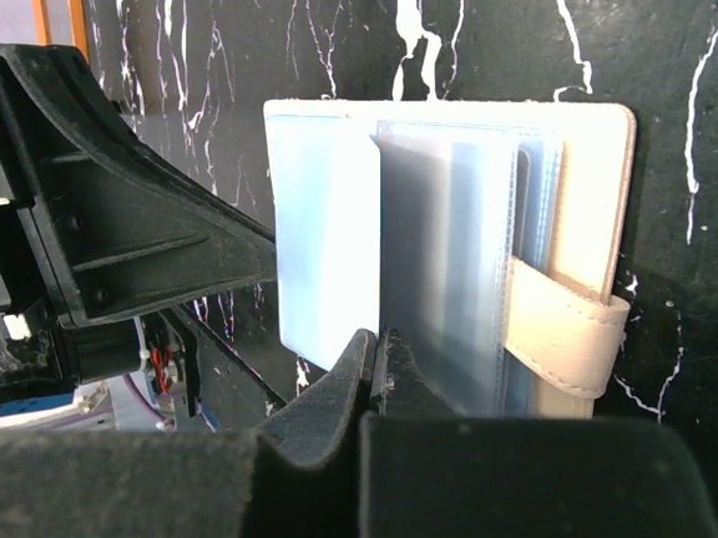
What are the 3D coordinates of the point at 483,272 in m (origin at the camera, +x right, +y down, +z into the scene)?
(0.032, 0.001, 0.136)

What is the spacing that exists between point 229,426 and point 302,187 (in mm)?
226

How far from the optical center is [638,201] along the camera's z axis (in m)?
0.110

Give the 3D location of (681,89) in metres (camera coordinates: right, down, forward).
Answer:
(0.062, -0.035, 0.099)

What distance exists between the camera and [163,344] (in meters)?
0.439

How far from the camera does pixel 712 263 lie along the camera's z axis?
0.326 ft

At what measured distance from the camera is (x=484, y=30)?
0.448 ft

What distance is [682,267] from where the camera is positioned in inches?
4.10

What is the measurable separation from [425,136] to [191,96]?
0.214 meters

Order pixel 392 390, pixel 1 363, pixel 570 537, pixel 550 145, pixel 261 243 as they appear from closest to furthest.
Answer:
1. pixel 570 537
2. pixel 392 390
3. pixel 550 145
4. pixel 261 243
5. pixel 1 363

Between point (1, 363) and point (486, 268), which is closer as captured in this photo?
point (486, 268)

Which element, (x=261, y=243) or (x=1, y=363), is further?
(x=1, y=363)

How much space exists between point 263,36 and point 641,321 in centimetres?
19.3

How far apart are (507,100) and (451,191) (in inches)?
1.05

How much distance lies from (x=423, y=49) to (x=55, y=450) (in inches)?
5.84

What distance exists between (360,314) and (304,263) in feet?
0.118

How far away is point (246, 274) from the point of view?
0.223m

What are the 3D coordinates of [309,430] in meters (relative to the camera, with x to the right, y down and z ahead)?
(-0.007, 0.023, 0.078)

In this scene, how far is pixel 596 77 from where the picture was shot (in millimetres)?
113

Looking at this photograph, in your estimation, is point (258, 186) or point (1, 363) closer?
point (258, 186)

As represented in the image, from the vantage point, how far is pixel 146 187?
200 mm

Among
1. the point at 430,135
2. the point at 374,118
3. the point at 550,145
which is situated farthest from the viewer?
the point at 374,118

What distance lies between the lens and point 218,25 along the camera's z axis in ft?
0.883
